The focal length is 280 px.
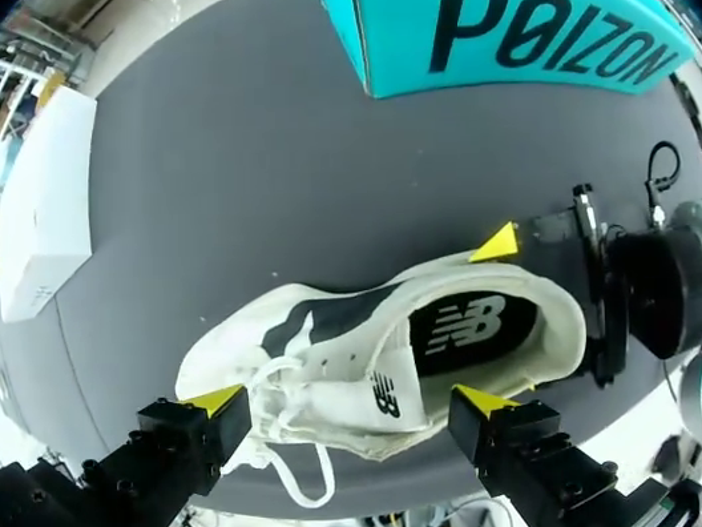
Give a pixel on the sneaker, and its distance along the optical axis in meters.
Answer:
(325,359), 0.127 meters

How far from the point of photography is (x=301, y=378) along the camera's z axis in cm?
13.1

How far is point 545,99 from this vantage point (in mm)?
194

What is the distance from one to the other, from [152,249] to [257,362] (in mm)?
191

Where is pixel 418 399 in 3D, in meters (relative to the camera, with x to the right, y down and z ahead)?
(0.028, 0.056, 0.104)

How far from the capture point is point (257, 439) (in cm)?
13.8

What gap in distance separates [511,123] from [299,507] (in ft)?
1.486

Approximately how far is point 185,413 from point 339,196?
186 mm

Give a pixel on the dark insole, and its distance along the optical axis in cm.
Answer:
[471, 332], 16.9 cm

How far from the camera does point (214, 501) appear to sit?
0.793 feet

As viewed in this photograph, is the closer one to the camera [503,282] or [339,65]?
[503,282]

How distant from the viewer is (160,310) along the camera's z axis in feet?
0.792

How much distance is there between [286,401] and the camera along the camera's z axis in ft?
0.439

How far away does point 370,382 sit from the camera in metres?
0.115

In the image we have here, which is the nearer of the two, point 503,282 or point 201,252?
point 503,282

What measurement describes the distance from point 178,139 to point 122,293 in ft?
0.615

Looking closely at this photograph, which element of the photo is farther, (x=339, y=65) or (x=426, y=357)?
(x=339, y=65)

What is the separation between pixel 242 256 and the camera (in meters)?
0.229

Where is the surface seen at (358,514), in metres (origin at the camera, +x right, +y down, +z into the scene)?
(0.008, 0.274, 0.218)
